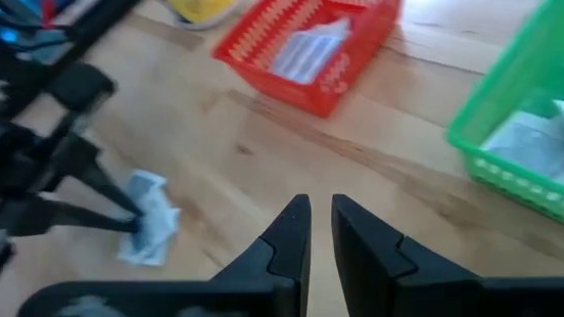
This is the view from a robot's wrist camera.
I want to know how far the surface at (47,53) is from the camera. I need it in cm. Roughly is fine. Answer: 49 cm
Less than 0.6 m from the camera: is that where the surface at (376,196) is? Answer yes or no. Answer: yes
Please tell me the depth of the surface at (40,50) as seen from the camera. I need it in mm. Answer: 497 mm
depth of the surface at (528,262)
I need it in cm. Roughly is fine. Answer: 18 cm
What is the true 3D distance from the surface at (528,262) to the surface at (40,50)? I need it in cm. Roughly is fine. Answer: 62 cm
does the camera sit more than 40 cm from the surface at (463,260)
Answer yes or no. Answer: no
